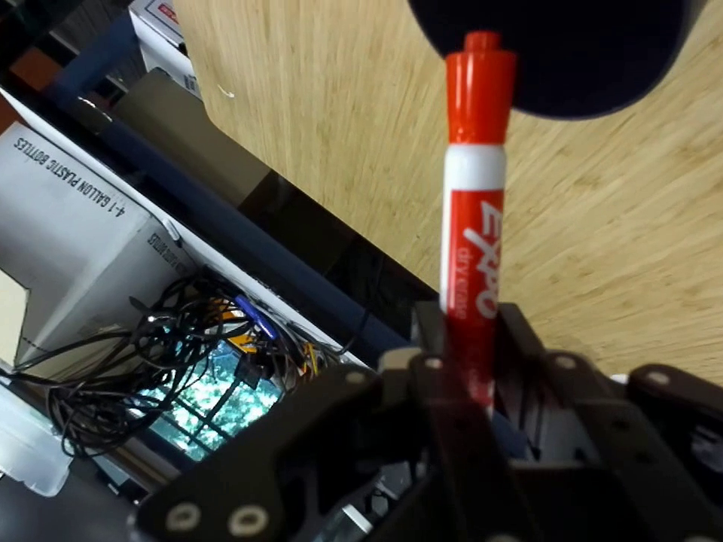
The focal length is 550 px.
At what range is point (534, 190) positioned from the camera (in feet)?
1.43

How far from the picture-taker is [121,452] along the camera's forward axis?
4.260 feet

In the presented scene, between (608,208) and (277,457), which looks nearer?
(277,457)

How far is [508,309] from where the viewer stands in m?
0.16

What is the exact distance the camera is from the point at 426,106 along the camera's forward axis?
435 millimetres

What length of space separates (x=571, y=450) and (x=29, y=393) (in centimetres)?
143.2

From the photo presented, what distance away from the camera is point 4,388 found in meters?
1.27

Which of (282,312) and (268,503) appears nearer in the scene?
(268,503)

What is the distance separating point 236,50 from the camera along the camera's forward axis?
56.6 centimetres

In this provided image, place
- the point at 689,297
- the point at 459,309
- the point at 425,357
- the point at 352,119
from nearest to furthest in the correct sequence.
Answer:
the point at 425,357, the point at 459,309, the point at 689,297, the point at 352,119

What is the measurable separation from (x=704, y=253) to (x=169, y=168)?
0.74 meters

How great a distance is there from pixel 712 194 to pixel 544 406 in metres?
0.28

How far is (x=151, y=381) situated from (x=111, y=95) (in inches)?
21.14

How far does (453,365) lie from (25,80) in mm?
951

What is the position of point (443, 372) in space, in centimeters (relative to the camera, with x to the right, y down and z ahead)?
(1.8, 2.3, 12.3)

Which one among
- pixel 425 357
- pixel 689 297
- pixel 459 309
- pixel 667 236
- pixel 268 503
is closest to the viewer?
pixel 268 503

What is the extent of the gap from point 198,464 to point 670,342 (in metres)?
0.51

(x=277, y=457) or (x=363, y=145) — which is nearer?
(x=277, y=457)

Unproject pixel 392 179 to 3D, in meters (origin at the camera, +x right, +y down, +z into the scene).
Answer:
(0.032, -0.095, 0.575)

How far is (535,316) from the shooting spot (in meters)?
0.64

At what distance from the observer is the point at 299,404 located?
11.0cm

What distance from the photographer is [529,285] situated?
22.88 inches

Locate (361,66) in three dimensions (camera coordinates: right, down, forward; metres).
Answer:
(0.000, -0.165, 0.447)
